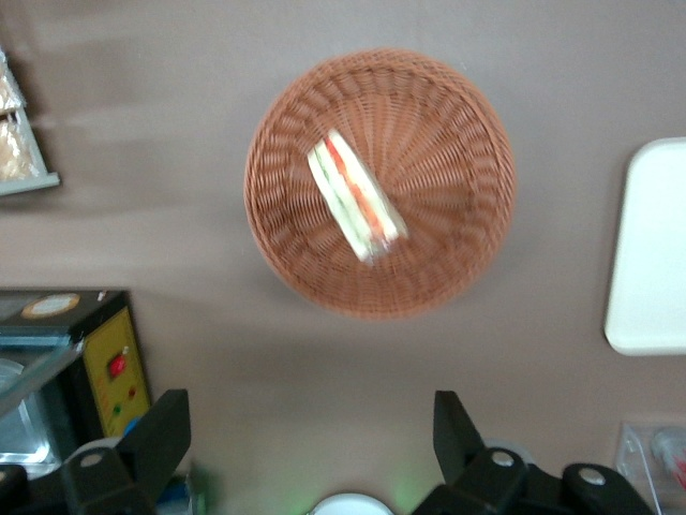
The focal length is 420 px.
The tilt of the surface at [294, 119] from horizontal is 57 degrees.
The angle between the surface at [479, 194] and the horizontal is 58 degrees.
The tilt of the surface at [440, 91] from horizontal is 65 degrees.
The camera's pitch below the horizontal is 71 degrees.
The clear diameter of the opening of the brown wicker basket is 274 millimetres.
